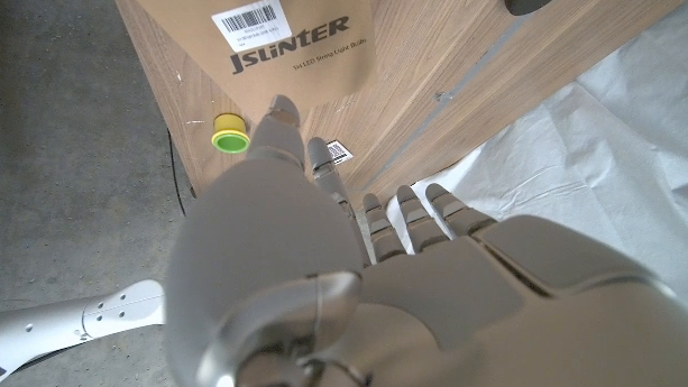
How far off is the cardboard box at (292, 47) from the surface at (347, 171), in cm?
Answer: ~46.4 cm
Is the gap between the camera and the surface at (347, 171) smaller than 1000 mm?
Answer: yes
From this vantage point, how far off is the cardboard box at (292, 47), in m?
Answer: I'd estimate 0.212 m.
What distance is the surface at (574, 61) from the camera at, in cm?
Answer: Maybe 45.7 cm.
